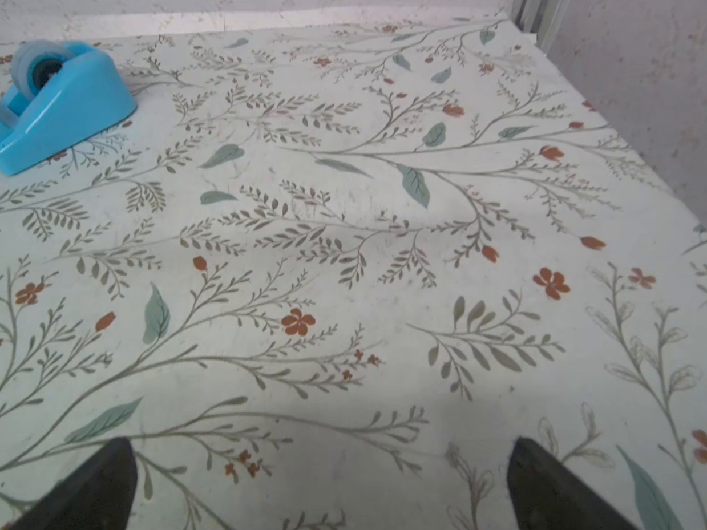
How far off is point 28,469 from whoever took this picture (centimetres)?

Around 14.0 cm.

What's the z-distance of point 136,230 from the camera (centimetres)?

Around 21.1 cm.

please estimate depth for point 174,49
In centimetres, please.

Close to 34.4 cm.

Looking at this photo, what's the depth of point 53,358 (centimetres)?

Point 53,358 sits about 16.5 cm away.

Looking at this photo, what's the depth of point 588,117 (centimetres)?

29.1 cm from the camera.

